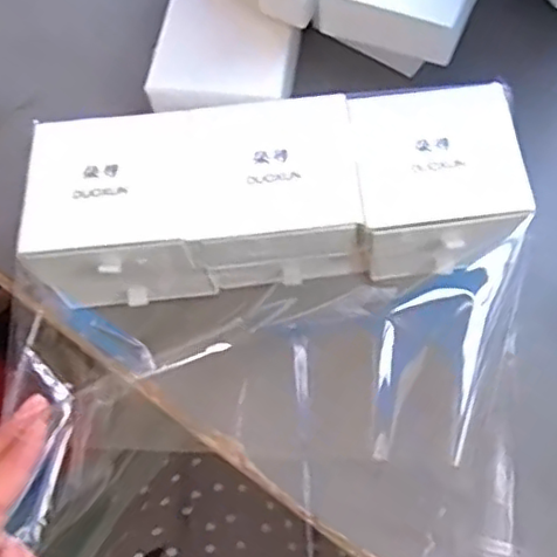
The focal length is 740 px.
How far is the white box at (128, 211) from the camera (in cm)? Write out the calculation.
Endpoints: (16, 258), (193, 258)
Physical size ~ 10.5 cm
Apparent size = 193 - 16 = 177 px
Depth = focal length * physical size / apparent size = 740 * 10.5 / 177 = 43.9 cm
